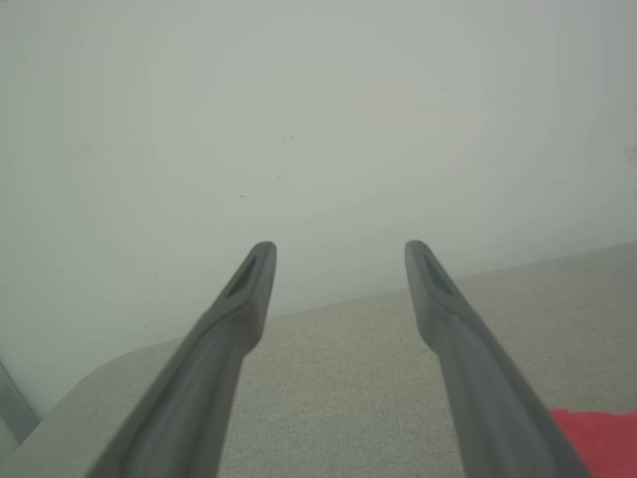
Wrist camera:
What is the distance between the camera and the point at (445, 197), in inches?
Somewhere near 25.0 inches.

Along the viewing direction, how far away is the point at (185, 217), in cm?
About 64.3 centimetres from the camera.

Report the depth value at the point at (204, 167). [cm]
About 61.1 centimetres.

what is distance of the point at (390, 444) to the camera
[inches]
10.4 inches, roughly.

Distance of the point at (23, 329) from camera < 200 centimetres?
Yes.

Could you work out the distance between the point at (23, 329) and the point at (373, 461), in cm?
approx 81.0 centimetres

